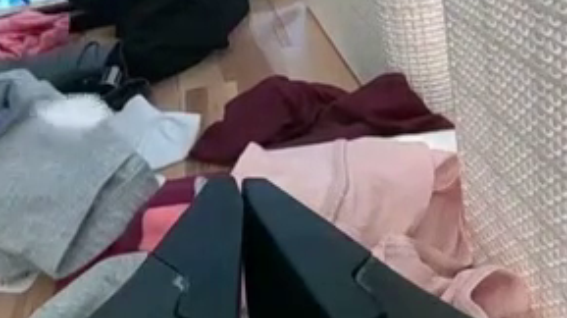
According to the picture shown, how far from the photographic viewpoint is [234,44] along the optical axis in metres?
0.588

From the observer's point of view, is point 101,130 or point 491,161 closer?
point 491,161

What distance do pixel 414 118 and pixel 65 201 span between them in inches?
7.86

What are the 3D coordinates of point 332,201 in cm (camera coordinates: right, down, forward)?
(1.8, 1.6, 25.9)

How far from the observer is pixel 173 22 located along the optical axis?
63.1 centimetres

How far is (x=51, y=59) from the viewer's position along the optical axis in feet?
1.889

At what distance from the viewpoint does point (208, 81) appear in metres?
0.525

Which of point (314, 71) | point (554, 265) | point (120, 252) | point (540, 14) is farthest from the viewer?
point (314, 71)

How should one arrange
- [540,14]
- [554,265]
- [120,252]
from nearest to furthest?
[540,14] → [554,265] → [120,252]

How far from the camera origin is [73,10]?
2.366ft

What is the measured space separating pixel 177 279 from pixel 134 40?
0.563 metres

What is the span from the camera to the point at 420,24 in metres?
0.396

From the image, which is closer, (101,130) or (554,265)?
(554,265)

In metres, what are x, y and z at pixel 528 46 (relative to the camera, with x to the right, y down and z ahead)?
(0.063, -0.030, 0.173)

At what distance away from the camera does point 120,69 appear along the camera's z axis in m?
0.556

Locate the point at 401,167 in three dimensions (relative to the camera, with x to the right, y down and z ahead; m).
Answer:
(0.050, 0.003, 0.288)

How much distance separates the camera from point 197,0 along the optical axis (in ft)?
2.209

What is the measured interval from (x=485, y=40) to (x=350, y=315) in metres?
0.155

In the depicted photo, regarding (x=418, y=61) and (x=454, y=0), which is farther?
(x=418, y=61)

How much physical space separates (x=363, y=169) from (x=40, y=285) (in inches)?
7.43

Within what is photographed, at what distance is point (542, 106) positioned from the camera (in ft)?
0.575

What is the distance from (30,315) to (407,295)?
0.293 m

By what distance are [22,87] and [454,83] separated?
31.1cm
